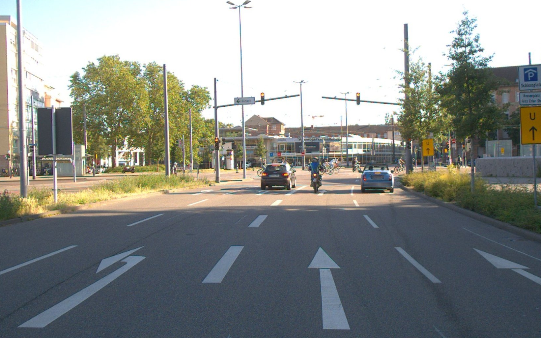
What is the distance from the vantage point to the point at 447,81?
63.0 ft

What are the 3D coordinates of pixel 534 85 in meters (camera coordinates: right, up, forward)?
(6.54, 1.98, 13.03)

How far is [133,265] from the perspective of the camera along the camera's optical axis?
8.15 m

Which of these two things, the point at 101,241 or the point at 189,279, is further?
the point at 101,241

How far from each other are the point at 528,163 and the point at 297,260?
108 ft

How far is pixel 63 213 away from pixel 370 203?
10.5 metres

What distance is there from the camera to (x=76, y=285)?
6.87m

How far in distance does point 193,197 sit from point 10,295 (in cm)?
1696

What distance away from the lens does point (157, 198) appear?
899 inches

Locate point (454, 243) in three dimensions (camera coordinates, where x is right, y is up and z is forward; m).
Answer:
(3.59, -1.38, 10.30)

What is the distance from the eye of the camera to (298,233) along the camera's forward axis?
38.3ft

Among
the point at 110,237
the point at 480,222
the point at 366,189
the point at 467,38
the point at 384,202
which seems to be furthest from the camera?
the point at 366,189

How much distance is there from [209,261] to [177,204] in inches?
438

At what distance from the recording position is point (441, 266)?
315 inches

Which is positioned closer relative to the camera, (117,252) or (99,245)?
(117,252)

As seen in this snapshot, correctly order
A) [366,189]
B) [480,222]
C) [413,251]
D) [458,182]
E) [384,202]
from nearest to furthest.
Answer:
1. [413,251]
2. [480,222]
3. [384,202]
4. [458,182]
5. [366,189]

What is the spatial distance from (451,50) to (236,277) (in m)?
14.7

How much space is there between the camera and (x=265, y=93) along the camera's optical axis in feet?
126

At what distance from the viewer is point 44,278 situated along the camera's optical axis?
24.1 feet

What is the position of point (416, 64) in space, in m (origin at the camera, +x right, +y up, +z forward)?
(8.16, 5.60, 29.59)

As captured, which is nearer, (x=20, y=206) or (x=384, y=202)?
(x=20, y=206)

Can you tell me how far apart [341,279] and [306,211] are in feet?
31.2

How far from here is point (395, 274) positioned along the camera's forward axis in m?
7.36
